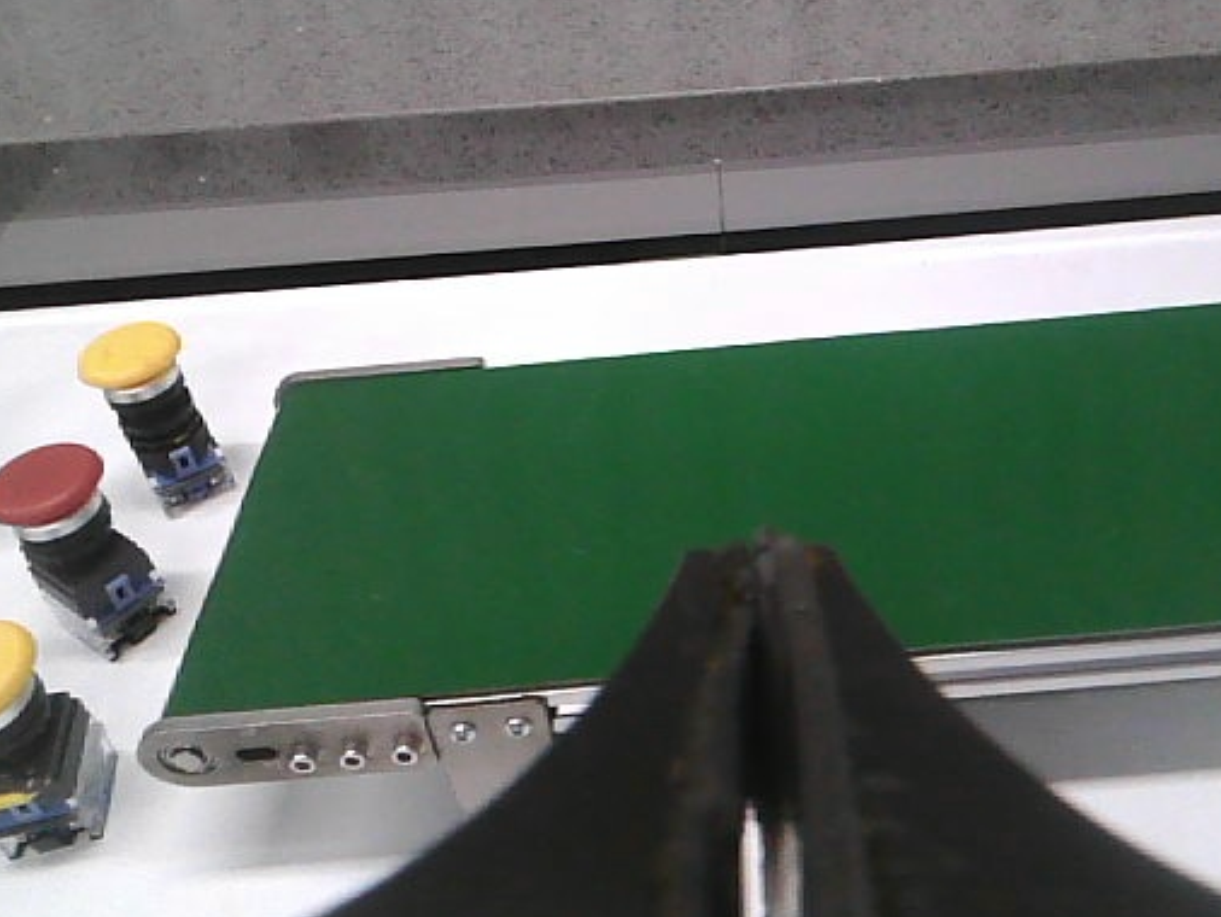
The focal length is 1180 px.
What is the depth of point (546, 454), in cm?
41.3
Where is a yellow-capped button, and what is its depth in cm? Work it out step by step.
Location: (131, 358)
Edges: (80, 355), (177, 355)
Size in pixels = 177 - 80 = 97 px
Actual size ≈ 3.6 cm
Distance from the camera = focal length × actual size / size in pixels = 1180 × 3.6 / 97 = 43.8 cm
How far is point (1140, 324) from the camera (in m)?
0.45
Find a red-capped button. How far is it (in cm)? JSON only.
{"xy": [49, 486], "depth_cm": 40.5}
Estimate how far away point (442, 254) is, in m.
0.63
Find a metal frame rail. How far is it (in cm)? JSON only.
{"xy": [336, 739], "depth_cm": 33.5}
